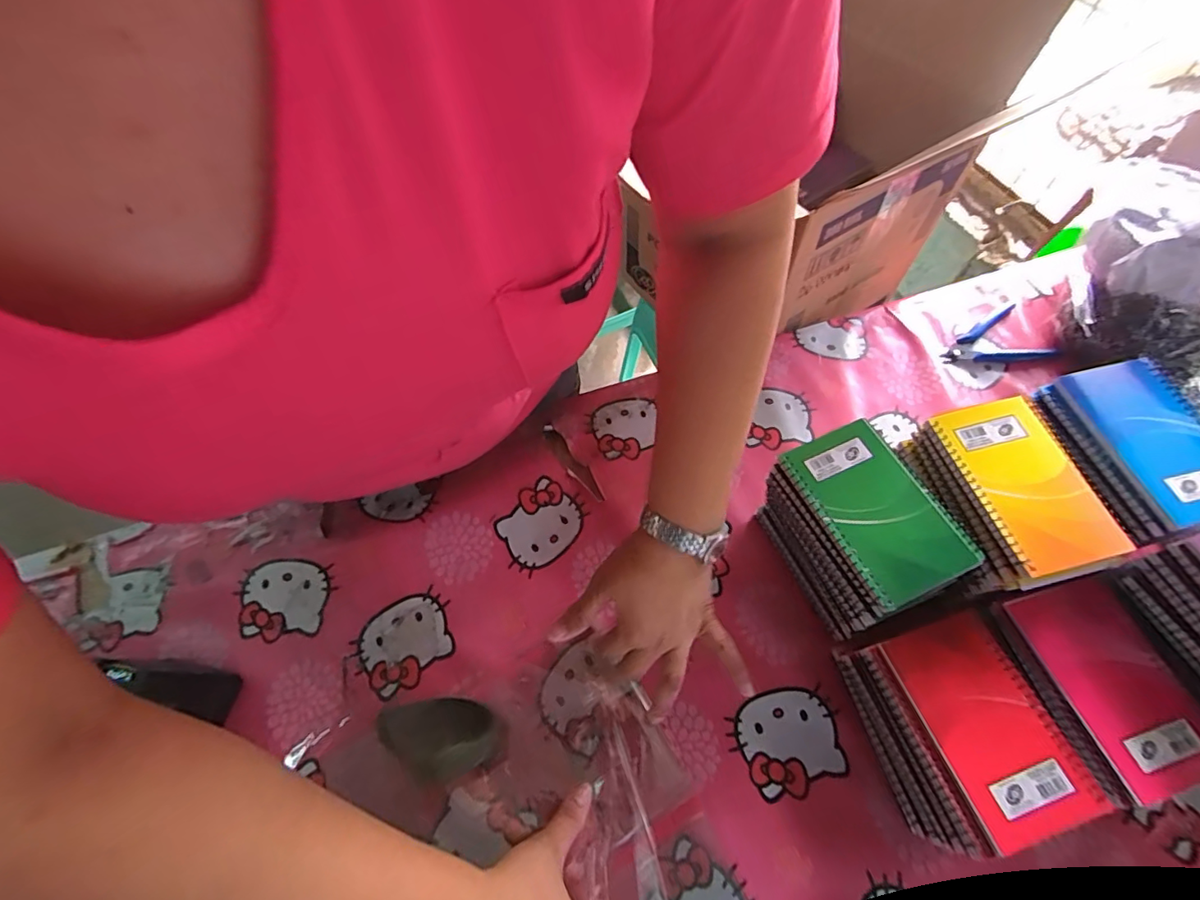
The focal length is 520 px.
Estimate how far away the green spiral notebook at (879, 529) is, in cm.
38.3
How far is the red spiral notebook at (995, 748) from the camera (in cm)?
35.6
